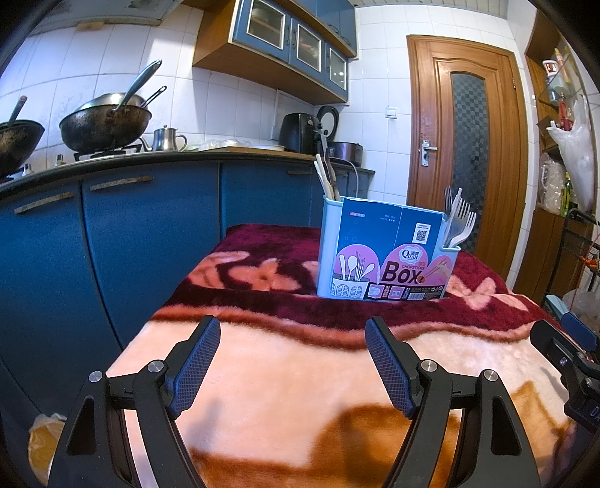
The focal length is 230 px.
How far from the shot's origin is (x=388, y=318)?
0.230 m

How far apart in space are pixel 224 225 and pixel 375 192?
4.043 feet

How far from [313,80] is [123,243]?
1.285 meters

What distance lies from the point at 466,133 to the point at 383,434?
64.57 inches

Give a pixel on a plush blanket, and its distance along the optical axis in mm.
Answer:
(300, 375), 160 mm

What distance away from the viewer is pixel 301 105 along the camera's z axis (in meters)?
1.454

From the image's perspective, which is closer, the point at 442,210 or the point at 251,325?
the point at 251,325

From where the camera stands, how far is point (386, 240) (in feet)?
0.773

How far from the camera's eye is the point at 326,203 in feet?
0.790

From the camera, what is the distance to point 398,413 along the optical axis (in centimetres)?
12.1

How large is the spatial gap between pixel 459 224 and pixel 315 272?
22.6 centimetres

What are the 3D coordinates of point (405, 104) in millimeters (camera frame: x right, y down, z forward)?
(757, -1040, 1192)

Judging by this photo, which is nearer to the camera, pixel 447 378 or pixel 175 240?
pixel 447 378

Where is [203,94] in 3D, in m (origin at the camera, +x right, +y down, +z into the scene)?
(-0.456, -0.812, 0.886)

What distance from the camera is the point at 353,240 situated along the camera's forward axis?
24.3 centimetres

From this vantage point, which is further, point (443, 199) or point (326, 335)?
point (443, 199)

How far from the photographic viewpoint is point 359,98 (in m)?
1.366

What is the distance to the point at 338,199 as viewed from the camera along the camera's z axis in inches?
10.67

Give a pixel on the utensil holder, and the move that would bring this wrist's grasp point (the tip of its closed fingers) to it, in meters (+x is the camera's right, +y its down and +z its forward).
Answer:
(386, 259), offset (0.102, -0.032, 0.113)
